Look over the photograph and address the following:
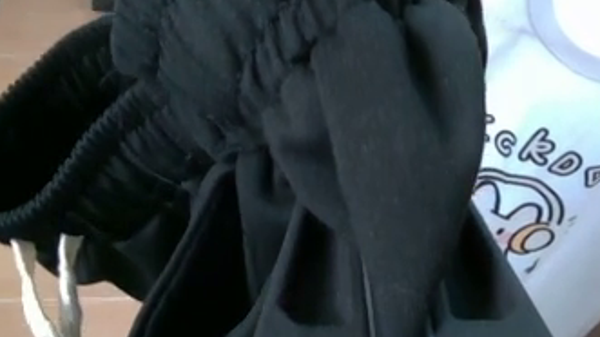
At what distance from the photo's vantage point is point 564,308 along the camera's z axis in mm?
760

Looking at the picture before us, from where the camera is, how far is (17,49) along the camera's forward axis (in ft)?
5.69

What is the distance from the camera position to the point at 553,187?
0.64m

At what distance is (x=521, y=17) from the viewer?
531mm

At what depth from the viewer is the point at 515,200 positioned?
657 mm

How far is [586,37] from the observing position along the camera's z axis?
0.53 metres

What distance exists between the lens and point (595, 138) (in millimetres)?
587

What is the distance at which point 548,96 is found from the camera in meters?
0.57
